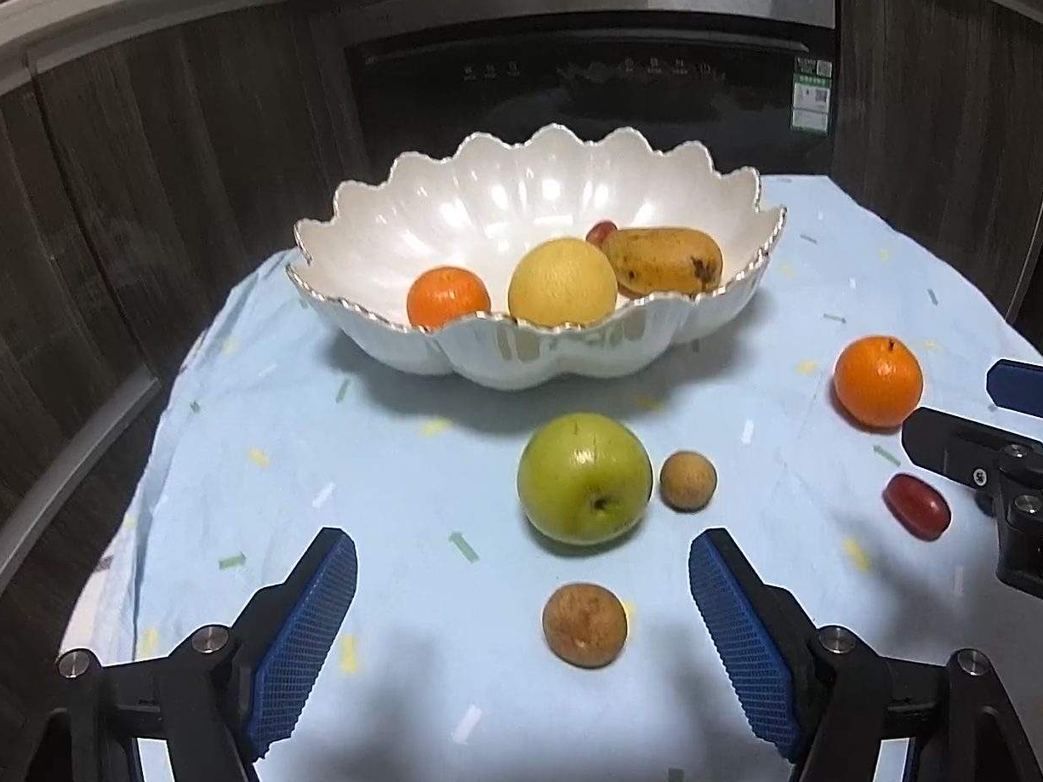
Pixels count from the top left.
Measure the width of the green apple from the image. -> 4.7 centimeters.
Report the point-to-point distance between the tangerine located at (880, 380) and the white scalloped bowl located at (478, 208). -> 30.0 centimeters.
